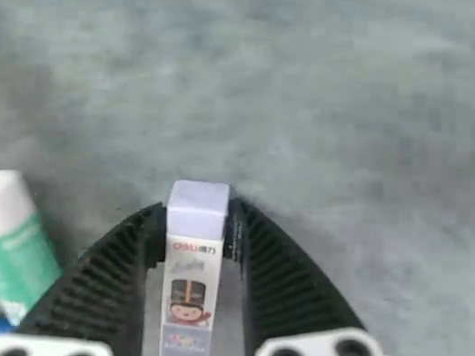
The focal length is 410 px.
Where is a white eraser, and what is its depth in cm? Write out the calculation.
Pixel: (198, 204)
Edges: (164, 269), (219, 275)
Size in the image = sqrt((219 - 164)^2 + (275 - 269)^2) = 55 px
Real size: about 1.6 cm
Distance from the camera = focal length * real size / size in the image = 410 * 1.6 / 55 = 11.9 cm
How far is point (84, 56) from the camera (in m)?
0.10
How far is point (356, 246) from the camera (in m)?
0.12
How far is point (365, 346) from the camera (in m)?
0.08
